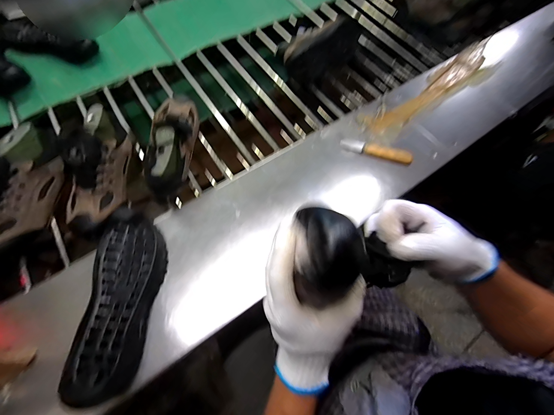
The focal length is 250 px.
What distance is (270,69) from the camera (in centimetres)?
72.2

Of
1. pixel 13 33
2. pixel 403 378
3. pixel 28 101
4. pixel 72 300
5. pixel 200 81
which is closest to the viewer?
pixel 403 378

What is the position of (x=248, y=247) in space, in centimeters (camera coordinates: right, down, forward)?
(-5.4, 7.6, 47.7)

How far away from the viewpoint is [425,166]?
58.1 centimetres

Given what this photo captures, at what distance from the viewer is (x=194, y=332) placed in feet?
1.34

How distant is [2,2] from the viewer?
767 mm

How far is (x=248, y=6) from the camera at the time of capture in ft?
2.73

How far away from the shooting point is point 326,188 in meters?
0.54

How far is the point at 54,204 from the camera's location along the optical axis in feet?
1.62

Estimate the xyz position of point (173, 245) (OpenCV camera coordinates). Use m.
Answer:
(-0.193, 0.070, 0.466)

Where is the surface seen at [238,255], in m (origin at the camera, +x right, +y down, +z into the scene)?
(-0.073, 0.090, 0.470)

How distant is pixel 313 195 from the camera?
0.53m

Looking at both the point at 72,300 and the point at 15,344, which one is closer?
the point at 15,344

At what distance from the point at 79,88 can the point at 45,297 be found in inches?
20.60

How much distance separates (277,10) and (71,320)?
1.05m

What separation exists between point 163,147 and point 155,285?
0.25 m

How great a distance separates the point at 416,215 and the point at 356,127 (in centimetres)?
37.5

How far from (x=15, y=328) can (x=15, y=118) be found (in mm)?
494

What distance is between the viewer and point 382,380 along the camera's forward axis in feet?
1.05

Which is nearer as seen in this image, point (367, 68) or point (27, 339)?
point (27, 339)

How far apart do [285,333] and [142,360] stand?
0.27m

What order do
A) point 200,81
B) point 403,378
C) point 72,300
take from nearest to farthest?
point 403,378
point 72,300
point 200,81

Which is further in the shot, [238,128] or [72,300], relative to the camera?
[238,128]
